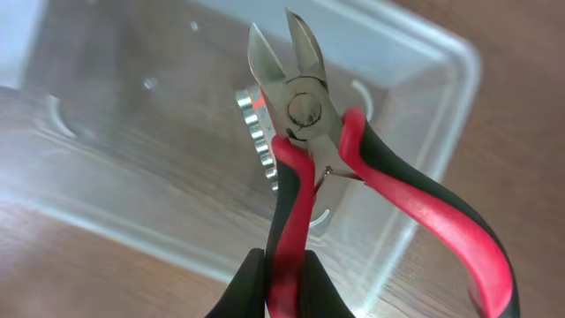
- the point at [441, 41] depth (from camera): 263 millimeters
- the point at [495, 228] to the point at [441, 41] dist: 190 millimeters
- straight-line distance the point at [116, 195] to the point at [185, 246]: 80 millimeters
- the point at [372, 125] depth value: 268 millimeters
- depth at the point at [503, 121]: 272 millimeters
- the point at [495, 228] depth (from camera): 282 millimeters
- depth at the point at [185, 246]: 273 millimeters
